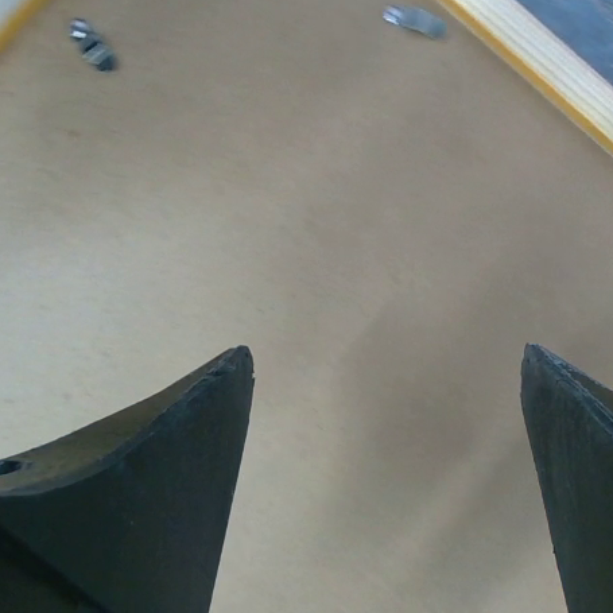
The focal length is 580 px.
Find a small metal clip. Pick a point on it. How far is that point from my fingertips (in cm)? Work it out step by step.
Where the fingertips would meet: pixel (386, 359), depth ≈ 14.9 cm
Small metal clip: pixel (97, 54), depth ≈ 20.6 cm
Ahead = object depth - fingertip depth = 20.6 - 14.9 = 5.7 cm
Right of the fingertips ≈ -10.3 cm
Down from the fingertips ≈ -10.2 cm
Total distance = sqrt(ahead^2 + right^2 + down^2) = sqrt(5.7^2 + (-10.3)^2 + (-10.2)^2) = 15.6 cm
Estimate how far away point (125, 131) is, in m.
0.21
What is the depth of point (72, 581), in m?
0.07
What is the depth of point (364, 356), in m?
0.22
